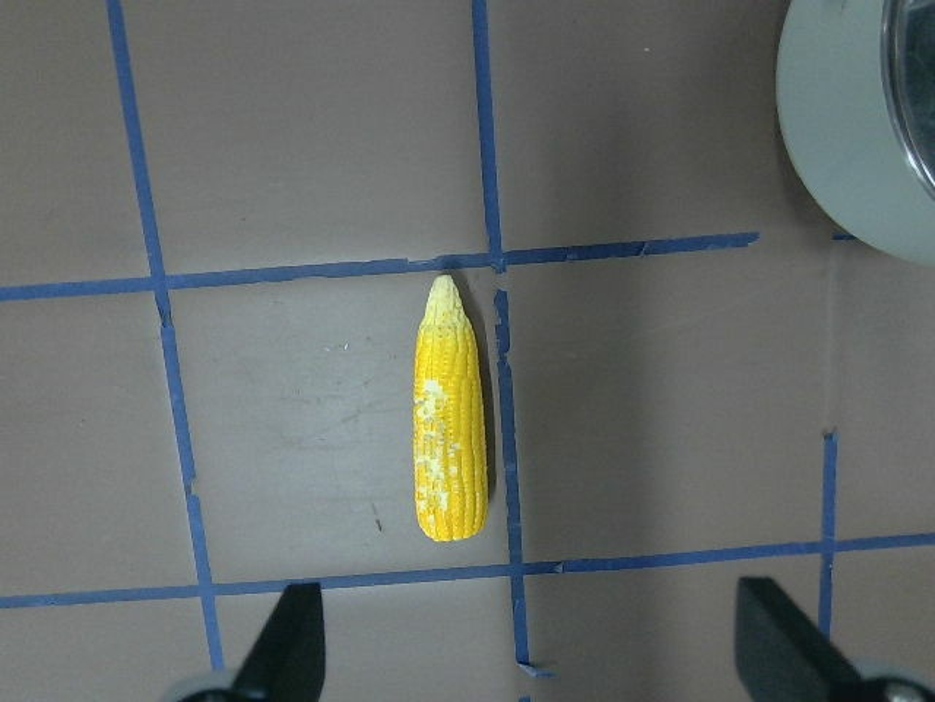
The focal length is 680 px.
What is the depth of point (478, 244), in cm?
47.9
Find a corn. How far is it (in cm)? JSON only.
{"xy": [449, 446], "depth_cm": 46.5}
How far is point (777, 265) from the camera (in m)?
0.482
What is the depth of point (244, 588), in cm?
53.1
